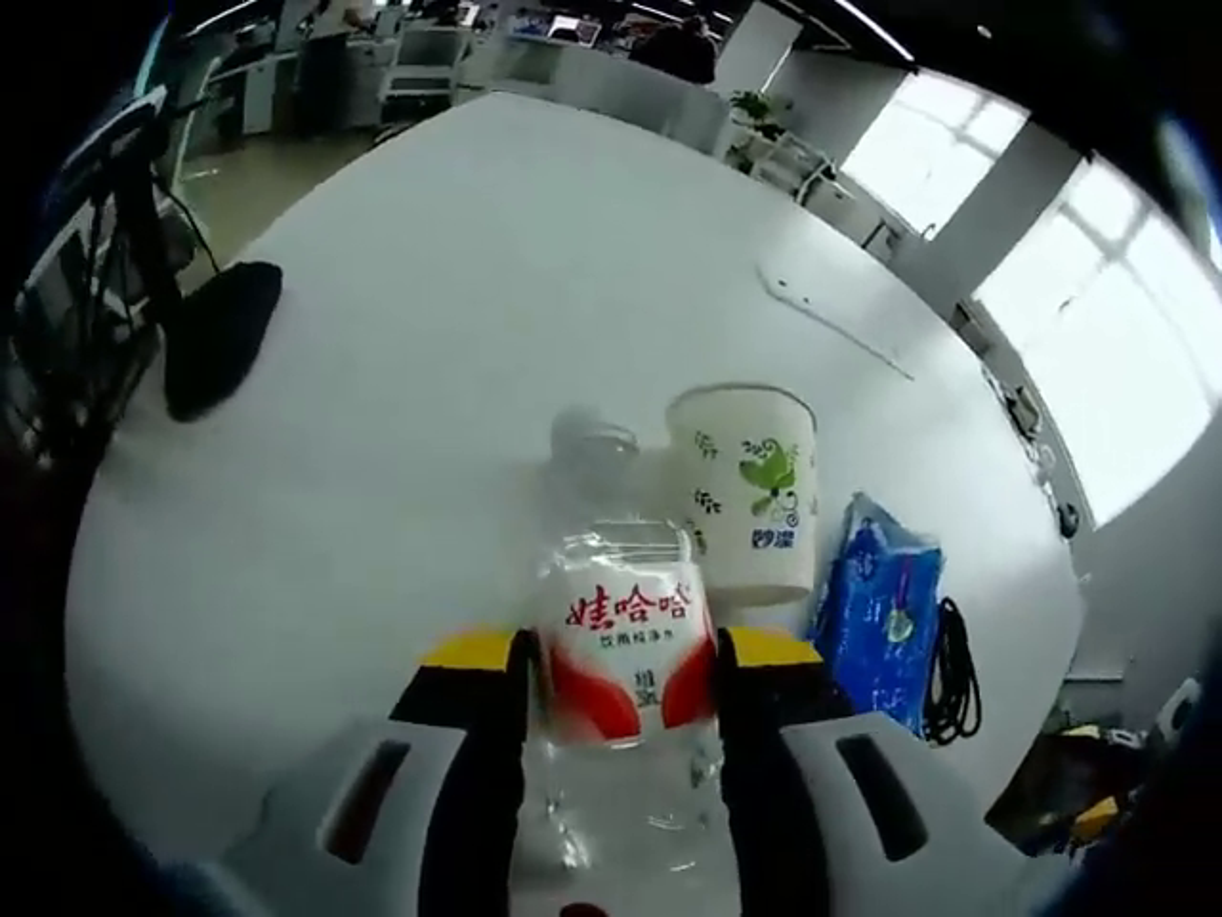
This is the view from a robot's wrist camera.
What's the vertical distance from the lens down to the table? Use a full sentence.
The lens's height over the table is 14.9 cm.
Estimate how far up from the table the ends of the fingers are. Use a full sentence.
The tool tip's height over the table is 2.6 cm.
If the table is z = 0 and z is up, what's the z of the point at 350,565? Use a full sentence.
Measured up from the table, the point at 350,565 is at 0.0 cm.
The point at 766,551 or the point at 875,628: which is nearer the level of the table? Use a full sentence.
The one that's lower is the point at 875,628.
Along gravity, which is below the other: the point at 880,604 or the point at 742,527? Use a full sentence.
Of the point at 880,604 and the point at 742,527, the point at 880,604 is lower.
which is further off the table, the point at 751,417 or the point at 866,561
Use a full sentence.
Of the point at 751,417 and the point at 866,561, the point at 751,417 is higher.
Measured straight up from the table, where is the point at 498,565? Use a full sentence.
The point at 498,565 is 0.0 cm above the table.
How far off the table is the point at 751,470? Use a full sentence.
Measured up from the table, the point at 751,470 is at 5.4 cm.
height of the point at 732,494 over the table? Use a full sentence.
Relative to the table, the height of the point at 732,494 is 4.8 cm.
